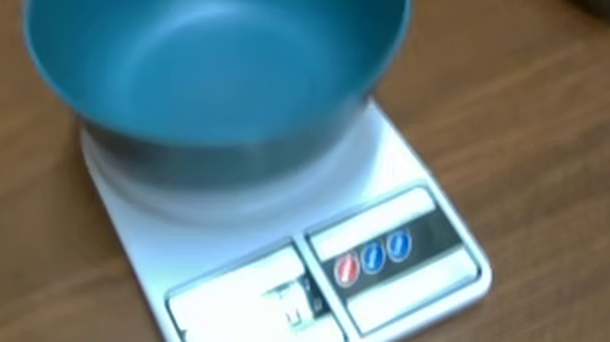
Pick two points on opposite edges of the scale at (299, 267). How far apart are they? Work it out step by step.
Physical span ≈ 15.4 cm
Opposite edges: (140, 286), (417, 156)
Apparent span = √((417 - 140)² + (286 - 156)²) = 306 px
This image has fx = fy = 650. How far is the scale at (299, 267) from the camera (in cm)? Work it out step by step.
Distance = focal length · physical span / apparent span = 650 · 15.4 / 306 = 32.7 cm
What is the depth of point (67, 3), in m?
0.309
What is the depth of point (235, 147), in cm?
24.6
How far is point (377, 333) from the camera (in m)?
0.297
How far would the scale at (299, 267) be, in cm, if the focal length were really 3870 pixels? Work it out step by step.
Distance = focal length · physical span / apparent span = 3870 · 15.4 / 306 = 194.8 cm
